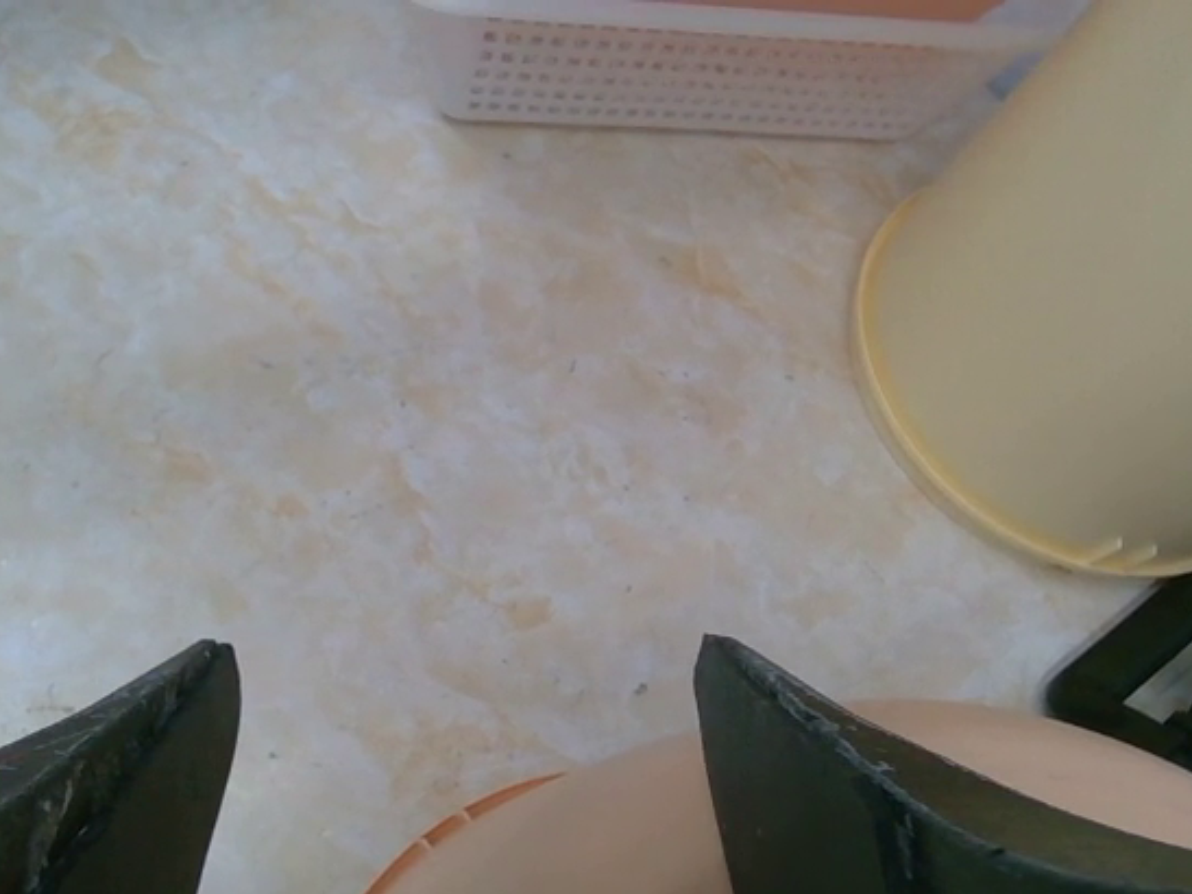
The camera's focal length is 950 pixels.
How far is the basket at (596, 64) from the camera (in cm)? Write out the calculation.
True size: about 28.7 cm
Edge pixels: (426, 69), (1001, 69)
Apparent size = 1001 - 426 = 575 px
Distance from the camera = focal length * true size / apparent size = 950 * 28.7 / 575 = 47.4 cm
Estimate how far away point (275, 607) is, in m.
0.389
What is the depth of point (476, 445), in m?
0.429
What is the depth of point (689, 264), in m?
0.486
